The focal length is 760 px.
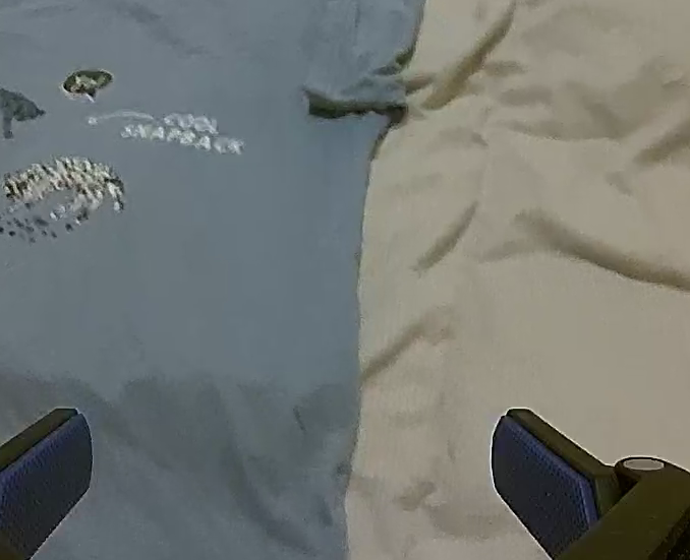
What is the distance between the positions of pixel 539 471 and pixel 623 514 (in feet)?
0.103

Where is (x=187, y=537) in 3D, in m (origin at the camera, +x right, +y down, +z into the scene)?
(-0.074, 0.124, 0.343)

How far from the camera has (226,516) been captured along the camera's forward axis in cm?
34.7

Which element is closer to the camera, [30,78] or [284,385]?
[284,385]

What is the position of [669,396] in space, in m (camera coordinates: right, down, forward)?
(0.171, 0.062, 0.370)

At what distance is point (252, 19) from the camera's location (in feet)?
1.767

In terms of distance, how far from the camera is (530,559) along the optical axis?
345mm

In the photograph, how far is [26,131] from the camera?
1.567 ft

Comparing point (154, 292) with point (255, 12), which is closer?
point (154, 292)

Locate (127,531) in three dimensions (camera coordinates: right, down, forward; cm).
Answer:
(-10.4, 12.3, 34.2)

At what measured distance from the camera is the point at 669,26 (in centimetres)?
47.9

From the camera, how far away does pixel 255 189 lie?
1.467 feet

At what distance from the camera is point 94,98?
0.502 metres

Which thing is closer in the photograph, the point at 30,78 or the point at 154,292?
the point at 154,292

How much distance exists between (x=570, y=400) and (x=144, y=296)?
232mm

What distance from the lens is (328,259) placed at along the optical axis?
41.8 cm

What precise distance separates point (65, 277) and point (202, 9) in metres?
0.257

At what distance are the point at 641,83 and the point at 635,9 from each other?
6.4 cm

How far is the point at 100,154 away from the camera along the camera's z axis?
462 mm

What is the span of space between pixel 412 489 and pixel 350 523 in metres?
0.037

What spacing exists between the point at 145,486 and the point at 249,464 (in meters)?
0.053
